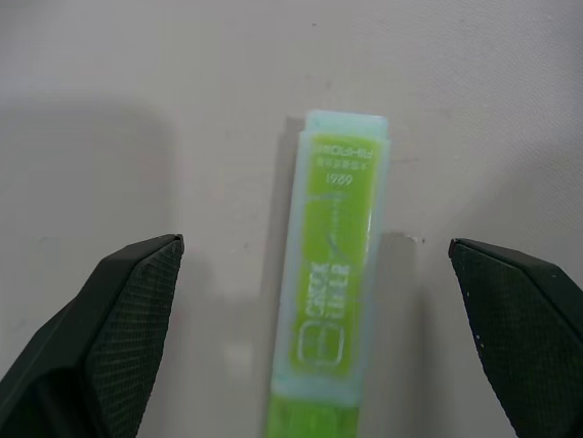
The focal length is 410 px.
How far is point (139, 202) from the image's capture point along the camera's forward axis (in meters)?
0.116

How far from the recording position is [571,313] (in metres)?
0.064

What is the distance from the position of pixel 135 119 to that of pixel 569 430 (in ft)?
0.400

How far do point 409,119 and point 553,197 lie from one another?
4.6 cm

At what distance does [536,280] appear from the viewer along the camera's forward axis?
70 millimetres

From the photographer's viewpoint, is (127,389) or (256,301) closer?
(127,389)

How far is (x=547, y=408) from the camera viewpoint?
0.066 m

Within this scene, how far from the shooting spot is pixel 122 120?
118 mm

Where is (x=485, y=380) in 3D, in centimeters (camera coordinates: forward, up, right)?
(10.3, -4.1, 5.0)

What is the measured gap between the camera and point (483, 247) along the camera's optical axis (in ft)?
0.285

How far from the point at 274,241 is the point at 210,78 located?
0.168 ft

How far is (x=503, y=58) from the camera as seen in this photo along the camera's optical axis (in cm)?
11.5

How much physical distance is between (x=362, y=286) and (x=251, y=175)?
0.147 feet

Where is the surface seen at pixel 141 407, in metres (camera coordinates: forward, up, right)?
(0.075, -0.036, -0.028)

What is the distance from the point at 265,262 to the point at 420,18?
0.272 feet

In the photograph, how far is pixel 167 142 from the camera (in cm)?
11.7

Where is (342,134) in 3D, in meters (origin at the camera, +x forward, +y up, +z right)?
(0.097, 0.020, 0.012)

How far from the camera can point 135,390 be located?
2.85 inches
